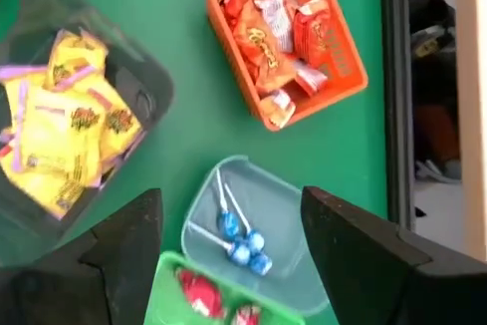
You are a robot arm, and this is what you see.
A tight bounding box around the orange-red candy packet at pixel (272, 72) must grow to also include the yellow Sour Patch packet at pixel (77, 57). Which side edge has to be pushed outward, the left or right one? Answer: left
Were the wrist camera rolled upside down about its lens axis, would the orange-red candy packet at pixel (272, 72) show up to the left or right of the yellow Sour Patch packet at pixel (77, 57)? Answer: left
